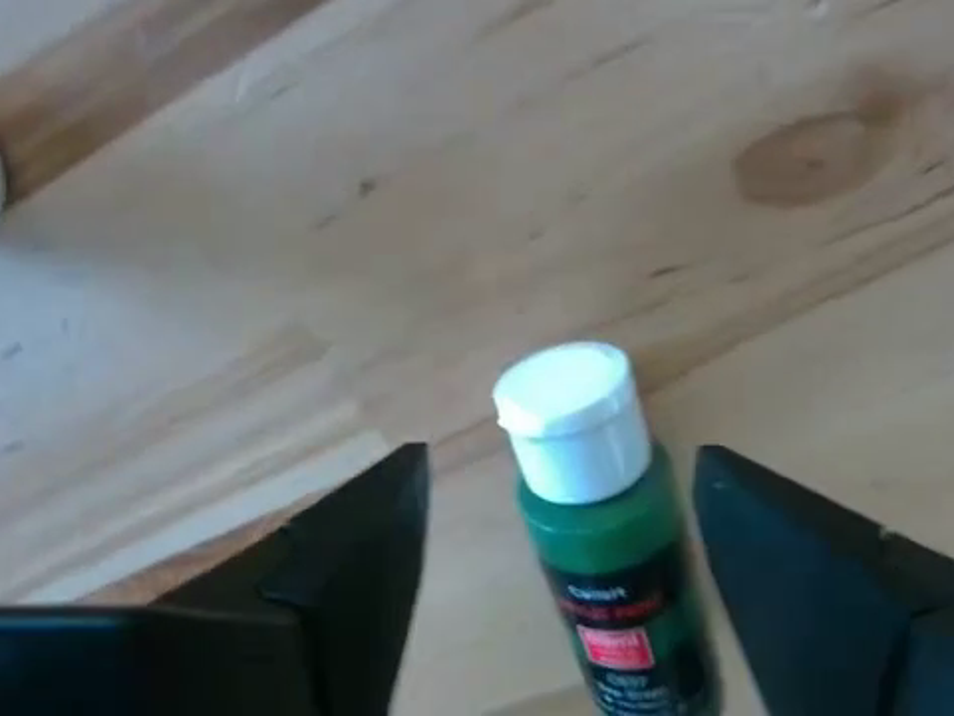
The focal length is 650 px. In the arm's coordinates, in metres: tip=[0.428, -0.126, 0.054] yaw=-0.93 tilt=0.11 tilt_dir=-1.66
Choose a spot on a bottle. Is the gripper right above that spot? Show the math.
Bottle: at (607, 567)
Going straight down, the gripper lands at: (550, 441)
Offset right in the picture ≈ 0.012 m
Offset up in the picture ≈ -0.028 m
Picture right, in the arm's axes = (cos(yaw), sin(yaw)) = (cos(-0.93), sin(-0.93)) = (0.598, -0.802)
Picture up, in the arm's axes = (-sin(yaw), cos(yaw)) = (0.802, 0.598)
Move = offset right × picture right + offset up × picture up = 0.012 × (0.598, -0.802) + (-0.028) × (0.802, 0.598) = (-0.015, -0.026) m
Goal = tip + move = (0.428, -0.126) + (-0.015, -0.026) = (0.413, -0.152) m
Length of the move = √((-0.015)² + (-0.026)²) = 0.030 m
Lined up (within 0.02 m)? 0.030 ≥ 0.02, so no
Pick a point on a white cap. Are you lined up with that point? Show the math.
White cap: at (569, 414)
Going straight down, the gripper lands at: (550, 441)
Offset right in the picture ≈ 0.004 m
Offset up in the picture ≈ 0.005 m
Picture right, in the arm's axes = (cos(yaw), sin(yaw)) = (cos(-0.93), sin(-0.93)) = (0.598, -0.802)
Picture up, in the arm's axes = (-sin(yaw), cos(yaw)) = (0.802, 0.598)
Move = offset right × picture right + offset up × picture up = 0.004 × (0.598, -0.802) + 0.005 × (0.802, 0.598) = (0.006, 0.000) m
Goal = tip + move = (0.428, -0.126) + (0.006, 0.000) = (0.434, -0.126) m
Length of the move = √(0.006² + 0.000²) = 0.006 m
Lined up (within 0.02 m)? 0.006 < 0.02, so yes
